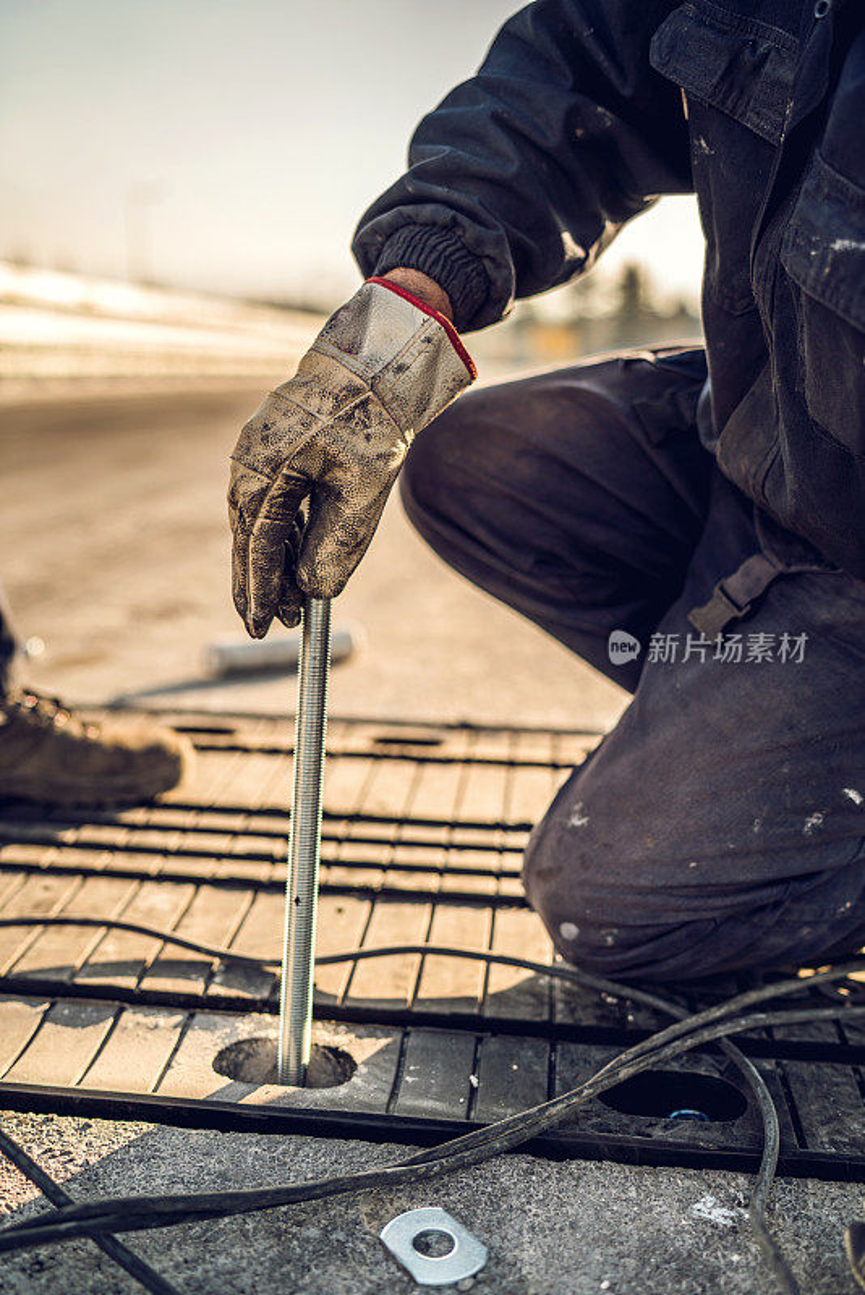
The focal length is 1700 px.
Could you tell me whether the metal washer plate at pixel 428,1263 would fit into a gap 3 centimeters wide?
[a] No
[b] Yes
[a] No
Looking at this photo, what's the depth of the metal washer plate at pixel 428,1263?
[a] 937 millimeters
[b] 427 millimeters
[a] 937 millimeters
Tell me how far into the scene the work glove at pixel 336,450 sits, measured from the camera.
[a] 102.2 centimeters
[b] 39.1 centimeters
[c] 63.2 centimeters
[a] 102.2 centimeters
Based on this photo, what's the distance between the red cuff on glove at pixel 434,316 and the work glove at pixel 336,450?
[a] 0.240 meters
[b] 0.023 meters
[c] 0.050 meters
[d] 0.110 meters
[d] 0.110 meters
